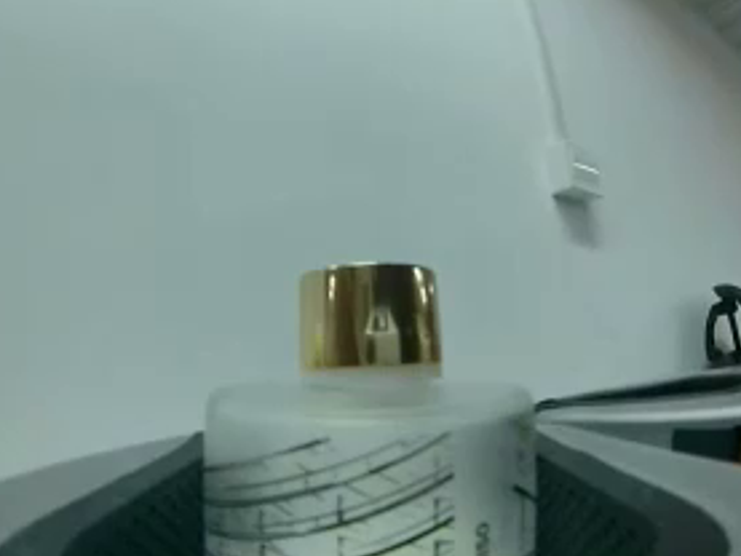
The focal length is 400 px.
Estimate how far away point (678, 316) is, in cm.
66.9
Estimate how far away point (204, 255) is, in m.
0.372
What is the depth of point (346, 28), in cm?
47.7
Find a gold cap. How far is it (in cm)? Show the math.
Position in the image: (373, 314)
Endpoints: (368, 263), (371, 367)
Apparent size = √((371 − 368)² + (367 − 263)²) = 104 px
Actual size ≈ 2.0 cm
Distance = focal length × actual size ÷ apparent size = 400 × 2.0 ÷ 104 = 7.7 cm
